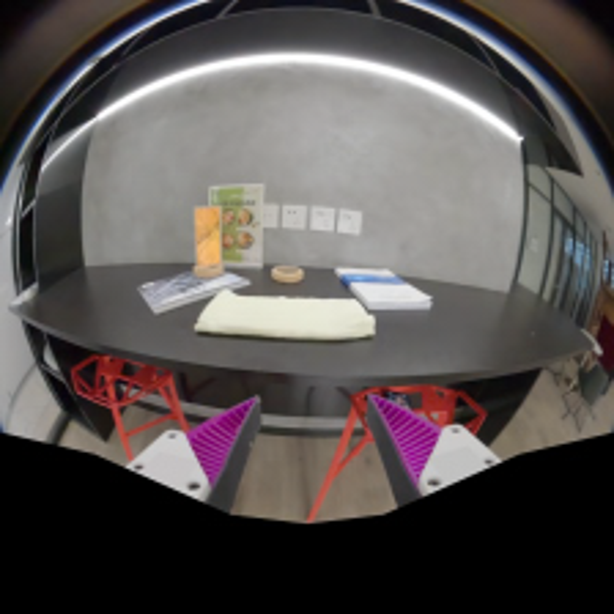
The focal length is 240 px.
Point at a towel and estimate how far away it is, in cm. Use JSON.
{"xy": [226, 313], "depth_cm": 51.0}
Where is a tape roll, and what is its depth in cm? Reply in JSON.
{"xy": [280, 272], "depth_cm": 79.0}
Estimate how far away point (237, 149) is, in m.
0.732
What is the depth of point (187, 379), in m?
1.278
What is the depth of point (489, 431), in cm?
104.3
